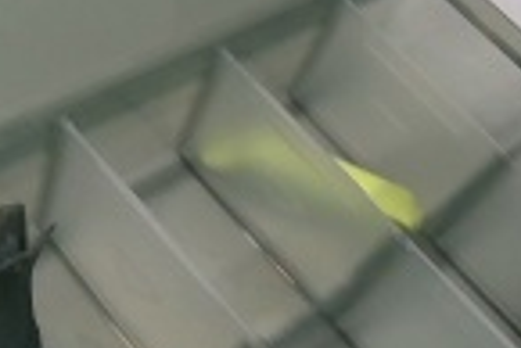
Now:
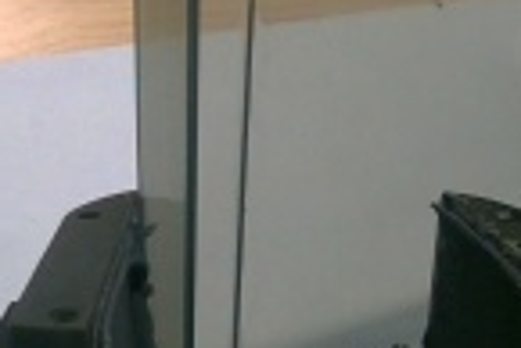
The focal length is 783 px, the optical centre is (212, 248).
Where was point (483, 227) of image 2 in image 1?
on the gripper
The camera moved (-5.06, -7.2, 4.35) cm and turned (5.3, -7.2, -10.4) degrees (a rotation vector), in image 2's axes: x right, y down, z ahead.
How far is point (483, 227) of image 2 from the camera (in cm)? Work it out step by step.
In image 1: it moves with the camera, so can't triangulate
Depth by eye ≈ 8.8 cm
